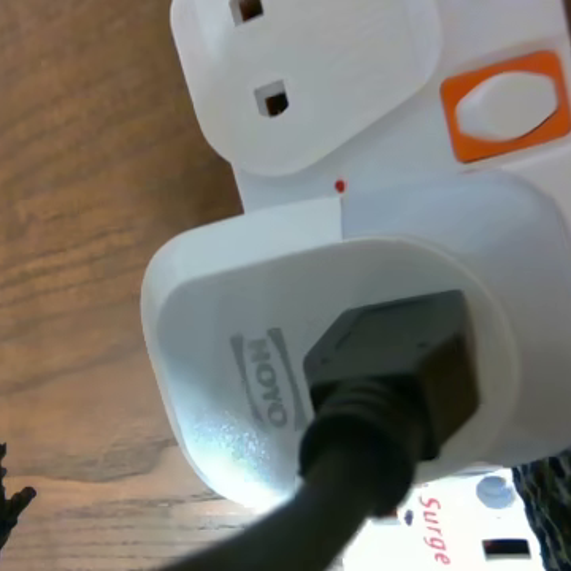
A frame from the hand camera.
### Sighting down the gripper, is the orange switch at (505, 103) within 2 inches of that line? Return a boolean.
False

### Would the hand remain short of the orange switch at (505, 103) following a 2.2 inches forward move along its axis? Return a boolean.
False

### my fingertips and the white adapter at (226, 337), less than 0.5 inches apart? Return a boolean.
False

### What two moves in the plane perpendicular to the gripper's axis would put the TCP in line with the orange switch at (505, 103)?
Right by 1.8 inches; up by 2.5 inches

